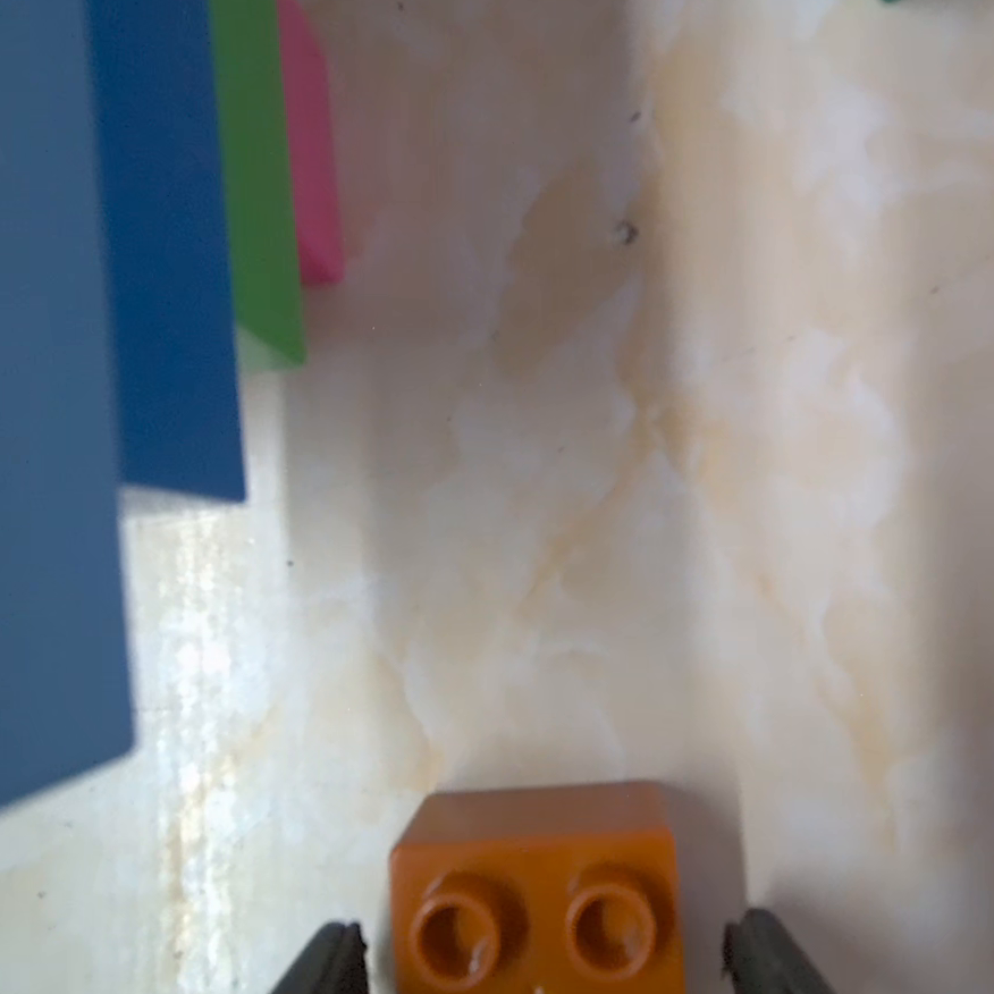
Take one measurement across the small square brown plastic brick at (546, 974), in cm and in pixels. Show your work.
Physical size ~ 3.2 cm
Edges: (396, 983), (683, 966)
Size in pixels = sqrt((683 - 396)**2 + (983 - 966)**2) = 288 px
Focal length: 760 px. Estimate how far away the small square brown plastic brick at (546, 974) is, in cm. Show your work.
Depth = focal length * physical size / size in pixels = 760 * 3.2 / 288 = 8.4 cm
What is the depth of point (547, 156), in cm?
10.8
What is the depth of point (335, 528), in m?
0.11
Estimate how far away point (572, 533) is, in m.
0.10
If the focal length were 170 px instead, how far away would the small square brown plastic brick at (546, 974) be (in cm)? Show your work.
Depth = focal length * physical size / size in pixels = 170 * 3.2 / 288 = 1.9 cm
